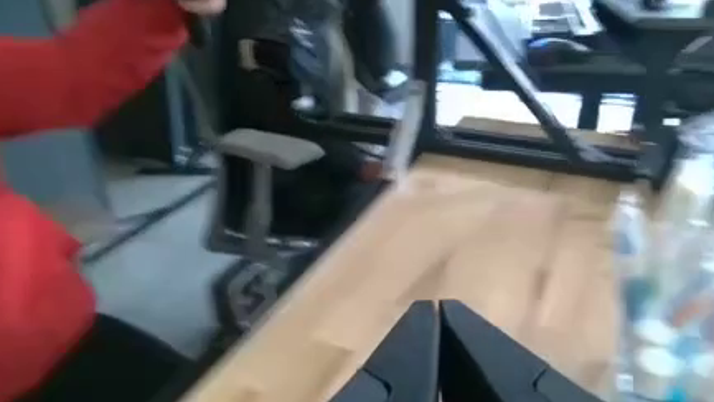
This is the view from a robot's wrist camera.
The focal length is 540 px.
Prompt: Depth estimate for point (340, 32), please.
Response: Close to 1428 mm.

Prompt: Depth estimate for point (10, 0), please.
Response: Close to 1525 mm.

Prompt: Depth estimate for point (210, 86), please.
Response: Close to 1156 mm.

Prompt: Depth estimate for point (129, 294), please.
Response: Close to 1811 mm.

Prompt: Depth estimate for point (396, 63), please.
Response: Close to 1554 mm.

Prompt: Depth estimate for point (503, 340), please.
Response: Close to 81 mm.

